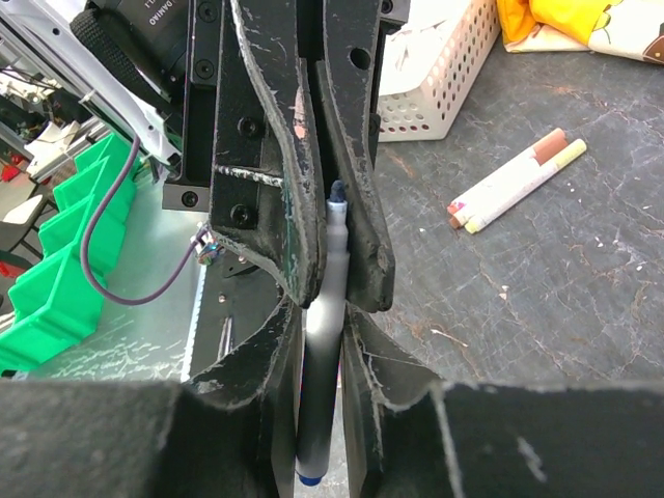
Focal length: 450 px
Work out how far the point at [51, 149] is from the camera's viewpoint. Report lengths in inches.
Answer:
51.3 in.
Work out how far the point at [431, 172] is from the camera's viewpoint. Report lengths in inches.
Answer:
18.7 in.
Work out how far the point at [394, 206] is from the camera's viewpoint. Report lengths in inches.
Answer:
18.6 in.
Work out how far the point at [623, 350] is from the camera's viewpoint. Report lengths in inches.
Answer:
11.3 in.
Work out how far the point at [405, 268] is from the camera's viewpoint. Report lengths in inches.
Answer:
16.4 in.
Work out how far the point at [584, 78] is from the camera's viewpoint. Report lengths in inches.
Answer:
17.3 in.
